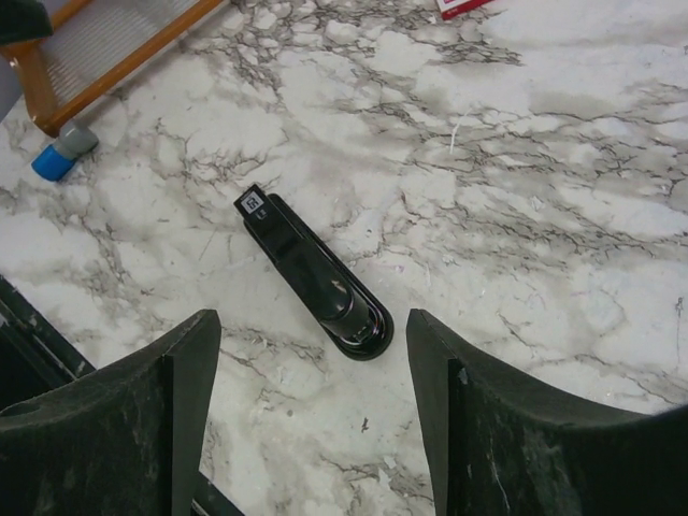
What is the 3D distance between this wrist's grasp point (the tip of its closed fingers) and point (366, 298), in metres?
0.15

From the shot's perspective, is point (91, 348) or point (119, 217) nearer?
point (91, 348)

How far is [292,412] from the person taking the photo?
315mm

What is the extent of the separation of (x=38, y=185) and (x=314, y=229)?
34.2 centimetres

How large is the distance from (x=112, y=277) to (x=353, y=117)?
0.26m

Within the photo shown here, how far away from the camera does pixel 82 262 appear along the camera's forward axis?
43.1cm

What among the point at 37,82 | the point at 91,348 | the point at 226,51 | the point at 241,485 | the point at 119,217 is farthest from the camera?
the point at 37,82

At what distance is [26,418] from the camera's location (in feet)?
0.21

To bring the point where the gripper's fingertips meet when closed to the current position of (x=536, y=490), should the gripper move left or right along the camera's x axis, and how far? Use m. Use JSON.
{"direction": "right", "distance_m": 0.034}

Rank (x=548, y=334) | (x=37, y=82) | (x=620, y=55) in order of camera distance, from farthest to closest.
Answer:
(x=37, y=82) > (x=620, y=55) > (x=548, y=334)

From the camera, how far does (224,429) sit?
327 millimetres

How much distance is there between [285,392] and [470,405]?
255 mm

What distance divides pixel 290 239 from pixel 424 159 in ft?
0.41

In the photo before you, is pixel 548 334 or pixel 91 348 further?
pixel 91 348

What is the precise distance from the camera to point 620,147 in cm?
30.7

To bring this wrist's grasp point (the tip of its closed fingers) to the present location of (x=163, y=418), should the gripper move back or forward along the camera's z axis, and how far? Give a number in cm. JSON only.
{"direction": "back", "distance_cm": 5.2}

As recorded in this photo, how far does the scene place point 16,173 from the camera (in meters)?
0.52

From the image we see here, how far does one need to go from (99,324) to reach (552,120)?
1.298 ft

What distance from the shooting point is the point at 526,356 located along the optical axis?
28.1cm

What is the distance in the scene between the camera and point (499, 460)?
7.0 centimetres

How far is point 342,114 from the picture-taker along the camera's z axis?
0.39m

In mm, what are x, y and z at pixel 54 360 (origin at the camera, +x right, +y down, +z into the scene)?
(-256, 91, 402)

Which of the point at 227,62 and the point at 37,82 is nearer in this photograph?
the point at 227,62

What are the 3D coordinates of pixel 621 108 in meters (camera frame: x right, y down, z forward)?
(0.187, -0.101, 0.316)

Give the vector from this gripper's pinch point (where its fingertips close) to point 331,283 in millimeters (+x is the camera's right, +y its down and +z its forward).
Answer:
(2, -5, 122)

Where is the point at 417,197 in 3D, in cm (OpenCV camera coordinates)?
(5.3, -4.4, 34.2)

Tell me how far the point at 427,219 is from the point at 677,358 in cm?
16.7
